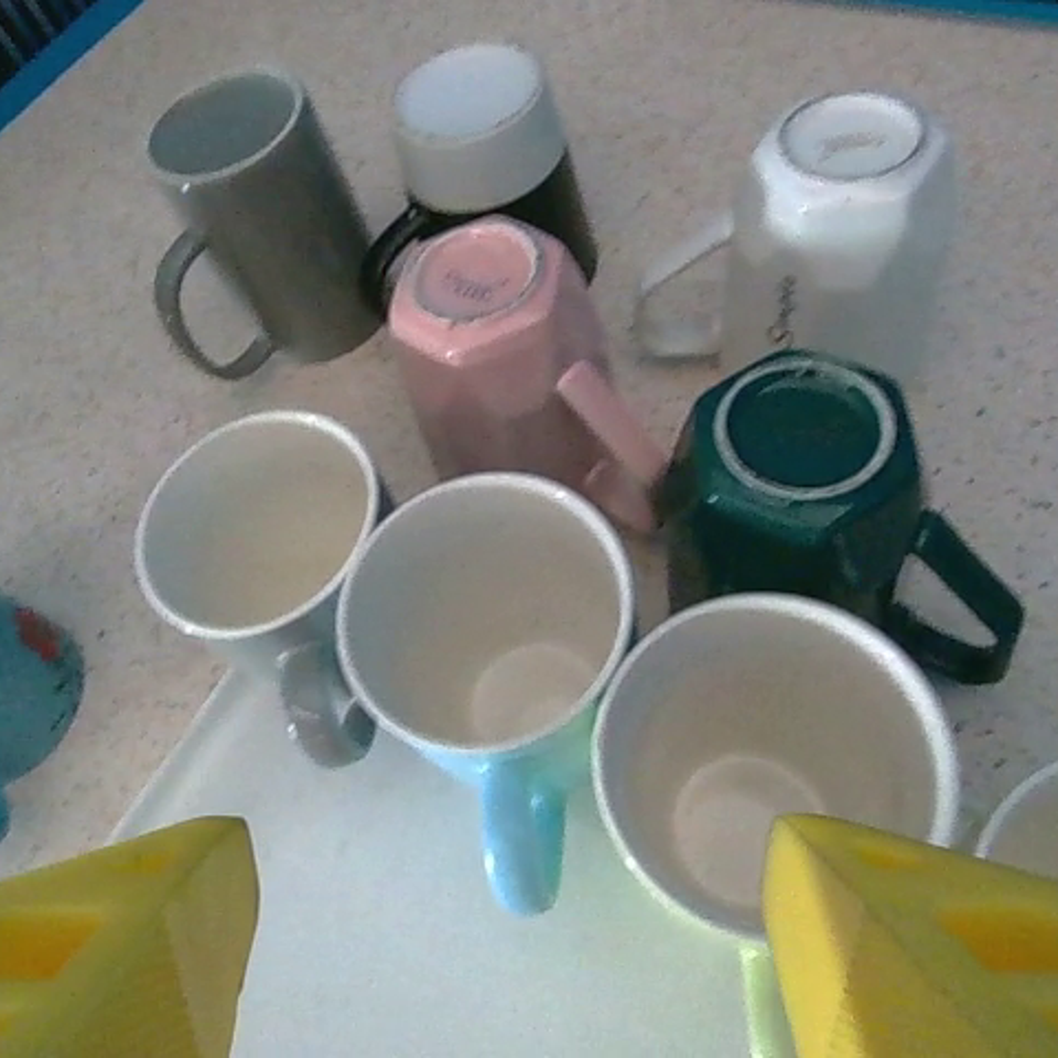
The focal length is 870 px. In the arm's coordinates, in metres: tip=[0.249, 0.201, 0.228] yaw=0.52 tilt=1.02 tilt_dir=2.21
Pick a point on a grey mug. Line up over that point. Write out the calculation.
Grey mug: at (243, 164)
Where the gripper would land: (638, 992)
Offset right in the picture ≈ -0.124 m
Offset up in the picture ≈ 0.291 m
Picture right, in the arm's axes = (cos(yaw), sin(yaw)) = (cos(0.52), sin(0.52)) = (0.868, 0.497)
Picture up, in the arm's axes = (-sin(yaw), cos(yaw)) = (-0.497, 0.868)
Move = offset right × picture right + offset up × picture up = -0.124 × (0.868, 0.497) + 0.291 × (-0.497, 0.868) = (-0.252, 0.191) m
Target = tip + move = (0.249, 0.201) + (-0.252, 0.191) = (-0.003, 0.392) m
Distance to move = √((-0.252)² + 0.191²) = 0.316 m
Lined up before the move (within 0.02 m)? 0.316 ≥ 0.02, so no
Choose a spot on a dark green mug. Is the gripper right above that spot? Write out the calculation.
Dark green mug: at (792, 483)
Where the gripper would land: (638, 992)
Offset right in the picture ≈ 0.058 m
Offset up in the picture ≈ 0.111 m
Picture right, in the arm's axes = (cos(yaw), sin(yaw)) = (cos(0.52), sin(0.52)) = (0.868, 0.497)
Picture up, in the arm's axes = (-sin(yaw), cos(yaw)) = (-0.497, 0.868)
Move = offset right × picture right + offset up × picture up = 0.058 × (0.868, 0.497) + 0.111 × (-0.497, 0.868) = (-0.005, 0.125) m
Target = tip + move = (0.249, 0.201) + (-0.005, 0.125) = (0.244, 0.326) m
Distance to move = √((-0.005)² + 0.125²) = 0.125 m
Lined up (within 0.02 m)? 0.125 ≥ 0.02, so no
